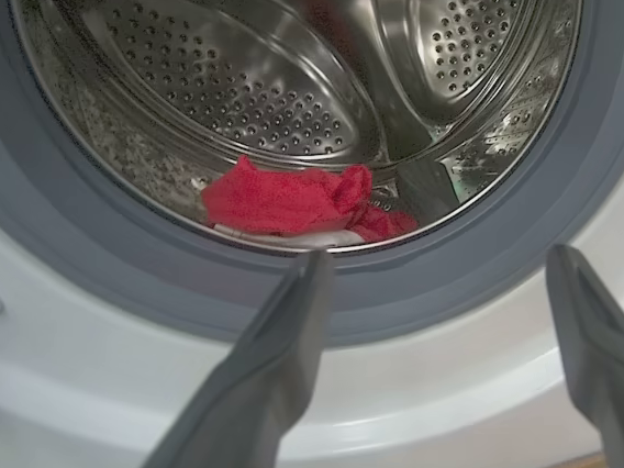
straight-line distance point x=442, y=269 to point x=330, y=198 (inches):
3.6
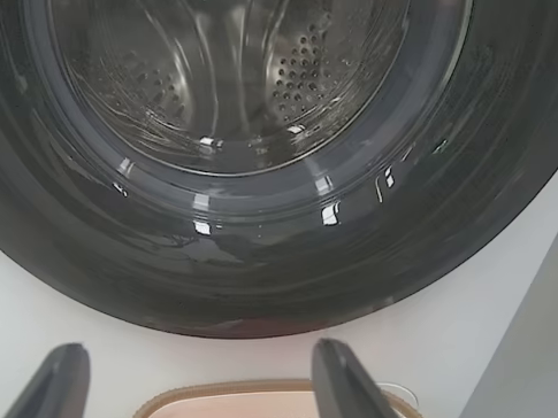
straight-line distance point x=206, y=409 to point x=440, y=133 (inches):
12.7
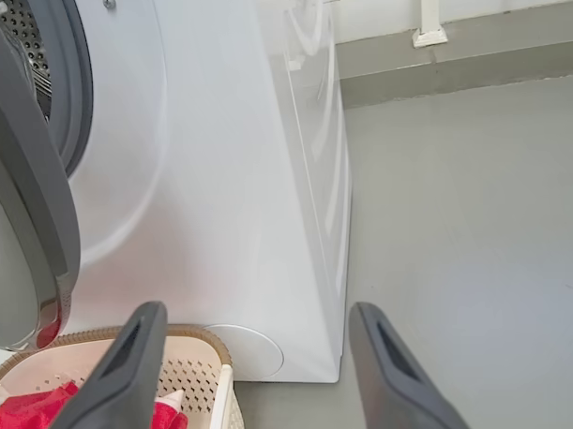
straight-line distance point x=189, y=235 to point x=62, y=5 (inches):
7.9
